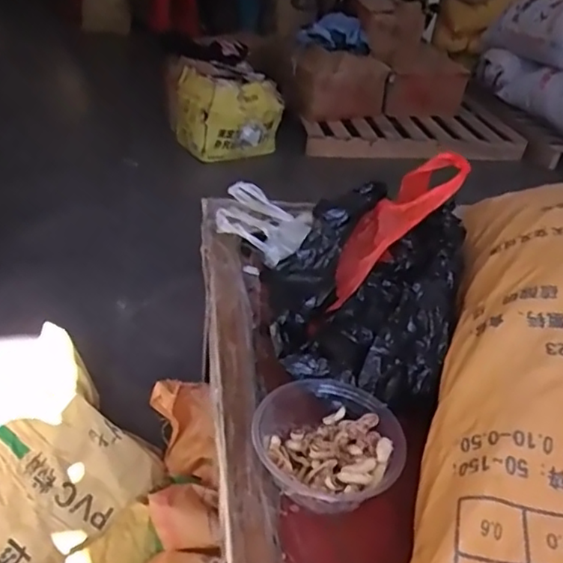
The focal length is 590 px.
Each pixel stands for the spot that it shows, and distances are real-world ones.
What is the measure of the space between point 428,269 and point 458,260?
5.3 cm

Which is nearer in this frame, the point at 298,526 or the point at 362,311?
the point at 298,526

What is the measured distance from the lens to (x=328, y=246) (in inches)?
25.39

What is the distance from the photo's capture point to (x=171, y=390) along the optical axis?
1087mm

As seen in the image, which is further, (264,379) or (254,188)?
(254,188)

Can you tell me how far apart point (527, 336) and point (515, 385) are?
50mm

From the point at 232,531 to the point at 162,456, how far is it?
2.396 ft

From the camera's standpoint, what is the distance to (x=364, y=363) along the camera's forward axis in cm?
59.2

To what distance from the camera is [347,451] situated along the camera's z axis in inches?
21.37

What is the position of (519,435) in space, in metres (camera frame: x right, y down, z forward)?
(0.182, 0.117, 0.452)

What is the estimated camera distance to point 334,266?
642mm

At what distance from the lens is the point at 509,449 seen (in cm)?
44.7

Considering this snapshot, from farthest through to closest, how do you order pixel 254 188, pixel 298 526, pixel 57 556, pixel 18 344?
pixel 18 344
pixel 57 556
pixel 254 188
pixel 298 526

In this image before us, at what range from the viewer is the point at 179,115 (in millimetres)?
2797

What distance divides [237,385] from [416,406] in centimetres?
18.6

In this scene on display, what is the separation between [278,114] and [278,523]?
8.334 feet

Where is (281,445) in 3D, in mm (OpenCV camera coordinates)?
(0, 157, 567)

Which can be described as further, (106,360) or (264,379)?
(106,360)

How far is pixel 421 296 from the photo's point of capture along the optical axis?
61.1 centimetres

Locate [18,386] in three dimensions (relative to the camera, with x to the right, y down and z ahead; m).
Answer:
(-0.753, 0.301, 1.693)

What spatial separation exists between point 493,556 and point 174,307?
1767 millimetres

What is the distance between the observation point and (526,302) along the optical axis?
0.538 meters

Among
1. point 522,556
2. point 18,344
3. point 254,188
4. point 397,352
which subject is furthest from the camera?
point 18,344
